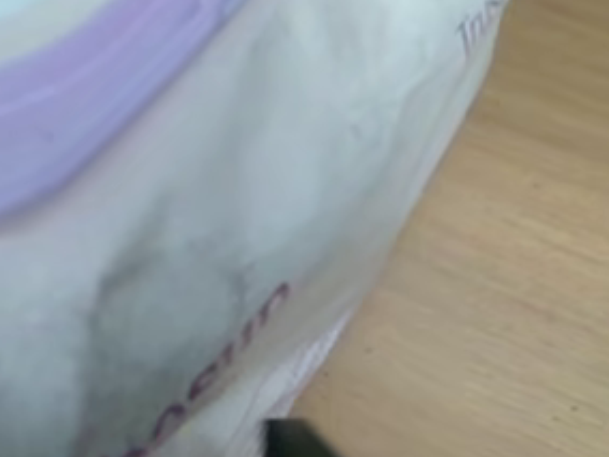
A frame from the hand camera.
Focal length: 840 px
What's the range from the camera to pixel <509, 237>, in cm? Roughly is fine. 20
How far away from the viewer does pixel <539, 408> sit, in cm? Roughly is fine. 18
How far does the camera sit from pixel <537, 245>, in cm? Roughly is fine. 20
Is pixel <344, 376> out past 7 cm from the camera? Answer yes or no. Yes
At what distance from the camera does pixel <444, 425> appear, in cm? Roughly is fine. 18
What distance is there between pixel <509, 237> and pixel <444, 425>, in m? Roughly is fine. 0.05
